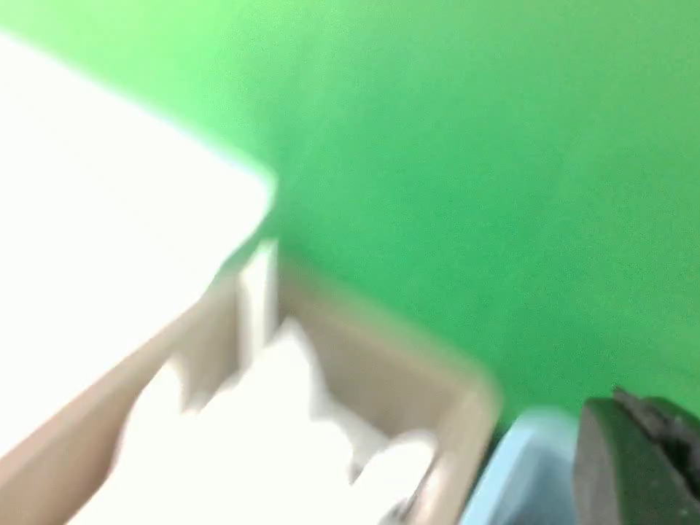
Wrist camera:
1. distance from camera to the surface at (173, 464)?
41 cm.
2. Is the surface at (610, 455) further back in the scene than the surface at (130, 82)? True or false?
False.
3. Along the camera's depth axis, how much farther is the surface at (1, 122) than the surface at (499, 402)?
12 cm.
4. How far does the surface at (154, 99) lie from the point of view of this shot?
51 cm.
